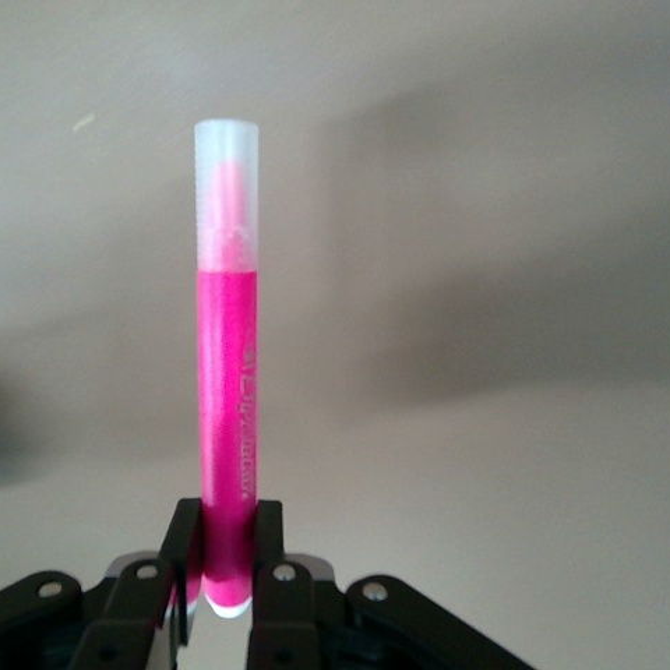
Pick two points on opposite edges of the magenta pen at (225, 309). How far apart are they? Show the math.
True span ≈ 13.0 cm
Opposite edges: (222, 616), (228, 120)
Span in pixels = sqrt((228 - 222)^2 + (616 - 120)^2) = 496 px
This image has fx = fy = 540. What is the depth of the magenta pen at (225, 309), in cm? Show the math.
Depth = focal length * true span / span in pixels = 540 * 13.0 / 496 = 14.2 cm
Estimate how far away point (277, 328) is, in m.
0.245
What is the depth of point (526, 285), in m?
0.214
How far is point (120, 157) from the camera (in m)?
0.223
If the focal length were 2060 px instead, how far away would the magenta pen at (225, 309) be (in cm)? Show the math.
Depth = focal length * true span / span in pixels = 2060 * 13.0 / 496 = 54.0 cm
